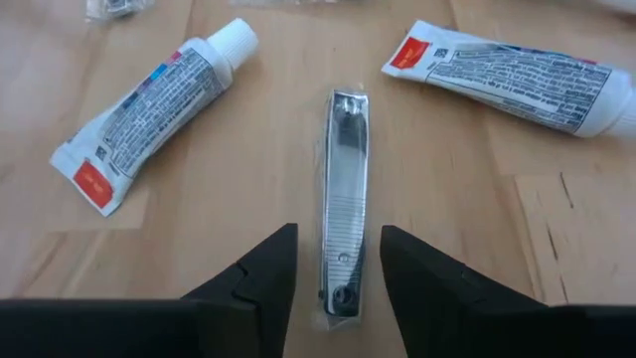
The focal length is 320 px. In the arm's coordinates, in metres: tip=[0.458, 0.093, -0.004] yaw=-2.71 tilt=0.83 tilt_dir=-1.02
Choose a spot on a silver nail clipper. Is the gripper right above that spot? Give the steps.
Silver nail clipper: pixel (344, 189)
Going straight down, the gripper lands at: (346, 235)
Offset right in the picture: about -0.001 m
Offset up in the picture: about 0.016 m
Picture right, in the arm's axes = (cos(yaw), sin(yaw)) = (cos(-2.71), sin(-2.71)) = (-0.908, -0.418)
Picture up, in the arm's axes = (-sin(yaw), cos(yaw)) = (0.418, -0.908)
Move = offset right * picture right + offset up * picture up = -0.001 * (-0.908, -0.418) + 0.016 * (0.418, -0.908) = (0.008, -0.014) m
New position = tip + move = (0.458, 0.093) + (0.008, -0.014) = (0.466, 0.079) m
Length of the move = sqrt(0.008^2 + (-0.014)^2) = 0.016 m
Lined up (within 0.02 m)? 0.016 < 0.02, so yes
